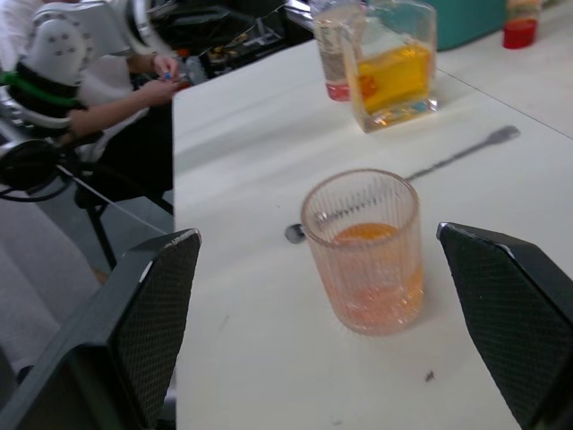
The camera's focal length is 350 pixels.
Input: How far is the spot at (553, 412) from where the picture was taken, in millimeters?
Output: It's 63 millimeters away.
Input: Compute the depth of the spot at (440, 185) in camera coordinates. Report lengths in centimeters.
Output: Looks like 32.0 centimeters.
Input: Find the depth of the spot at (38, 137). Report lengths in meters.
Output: I'd say 0.363 meters.
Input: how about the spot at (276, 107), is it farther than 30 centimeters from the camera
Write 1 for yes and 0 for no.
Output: 1
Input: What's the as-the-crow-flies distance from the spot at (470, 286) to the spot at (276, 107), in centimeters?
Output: That's roughly 47.9 centimeters.
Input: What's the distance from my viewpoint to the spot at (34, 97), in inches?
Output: Close to 13.8 inches.
